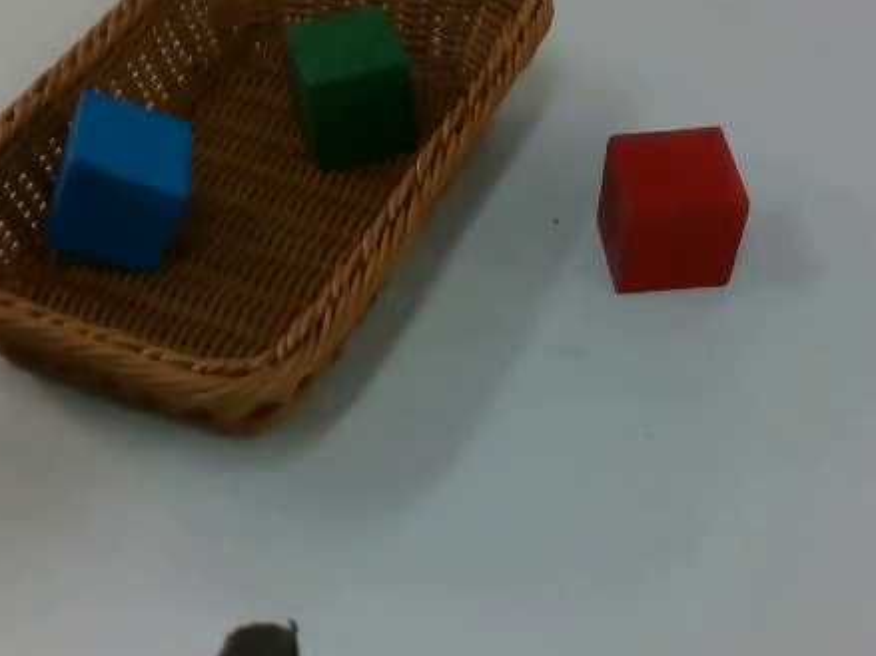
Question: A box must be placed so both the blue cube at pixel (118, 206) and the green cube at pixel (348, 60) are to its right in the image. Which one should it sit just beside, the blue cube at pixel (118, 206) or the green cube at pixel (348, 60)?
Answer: the blue cube

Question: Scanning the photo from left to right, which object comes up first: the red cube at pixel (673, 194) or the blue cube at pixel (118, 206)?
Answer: the blue cube

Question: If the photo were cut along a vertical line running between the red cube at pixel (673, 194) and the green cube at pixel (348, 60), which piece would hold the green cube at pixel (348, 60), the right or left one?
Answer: left

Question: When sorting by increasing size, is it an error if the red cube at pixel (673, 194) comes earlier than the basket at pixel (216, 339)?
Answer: no

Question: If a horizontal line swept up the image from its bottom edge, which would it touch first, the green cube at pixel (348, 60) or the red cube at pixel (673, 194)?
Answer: the red cube

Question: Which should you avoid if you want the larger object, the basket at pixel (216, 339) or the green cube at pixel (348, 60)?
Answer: the green cube

